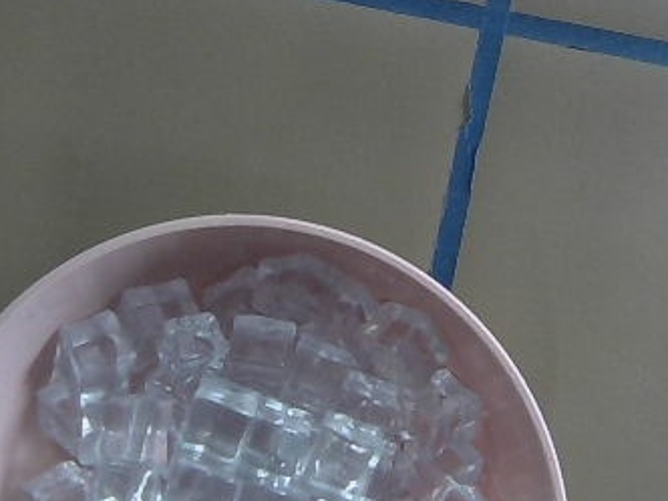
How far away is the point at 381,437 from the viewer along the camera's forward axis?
332mm

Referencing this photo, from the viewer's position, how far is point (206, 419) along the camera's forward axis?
0.327m

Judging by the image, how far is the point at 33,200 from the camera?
1.288 feet

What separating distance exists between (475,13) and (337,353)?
0.499ft

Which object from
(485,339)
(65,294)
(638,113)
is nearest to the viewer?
(485,339)

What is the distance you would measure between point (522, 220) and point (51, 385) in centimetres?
19.0

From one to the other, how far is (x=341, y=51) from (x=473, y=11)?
58 mm

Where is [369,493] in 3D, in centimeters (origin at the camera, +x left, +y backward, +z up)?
(-1.3, -33.3, -8.5)

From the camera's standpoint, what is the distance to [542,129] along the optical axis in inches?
14.82

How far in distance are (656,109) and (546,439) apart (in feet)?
0.529

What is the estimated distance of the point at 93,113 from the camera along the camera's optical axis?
390 millimetres

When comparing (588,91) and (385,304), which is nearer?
(385,304)

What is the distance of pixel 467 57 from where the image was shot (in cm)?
37.8

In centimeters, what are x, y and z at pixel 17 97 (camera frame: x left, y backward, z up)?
(13.1, -39.2, 6.4)

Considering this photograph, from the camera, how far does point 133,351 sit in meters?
0.335

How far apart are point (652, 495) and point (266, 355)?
0.560ft

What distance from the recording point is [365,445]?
0.328 m

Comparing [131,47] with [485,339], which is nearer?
[485,339]

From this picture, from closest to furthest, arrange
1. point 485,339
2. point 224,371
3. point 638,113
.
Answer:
point 485,339 → point 224,371 → point 638,113

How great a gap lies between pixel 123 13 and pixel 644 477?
28.7cm

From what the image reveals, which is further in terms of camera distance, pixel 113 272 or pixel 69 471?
pixel 69 471

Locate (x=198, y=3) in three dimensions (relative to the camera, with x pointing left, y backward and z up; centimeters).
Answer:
(5.6, -38.5, 10.3)

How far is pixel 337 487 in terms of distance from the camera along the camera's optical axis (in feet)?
1.076
